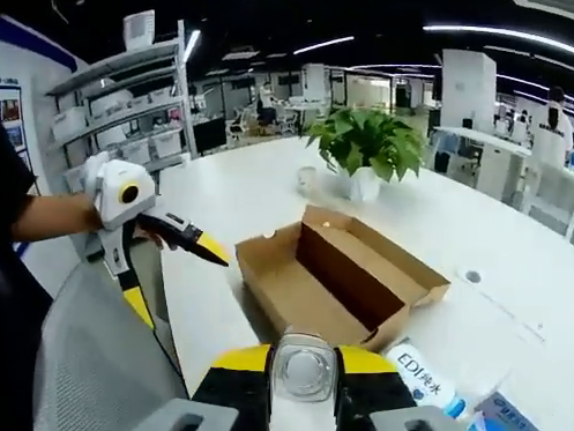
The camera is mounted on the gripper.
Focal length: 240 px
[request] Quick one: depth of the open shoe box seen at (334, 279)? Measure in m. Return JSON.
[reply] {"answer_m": 0.44}
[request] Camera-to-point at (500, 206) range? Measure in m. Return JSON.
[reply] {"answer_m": 0.70}
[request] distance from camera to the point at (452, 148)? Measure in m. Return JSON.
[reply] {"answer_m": 3.42}
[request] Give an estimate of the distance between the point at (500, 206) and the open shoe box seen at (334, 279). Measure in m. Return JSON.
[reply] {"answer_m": 0.83}
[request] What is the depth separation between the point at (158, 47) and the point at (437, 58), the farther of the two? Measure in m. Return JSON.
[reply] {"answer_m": 2.35}
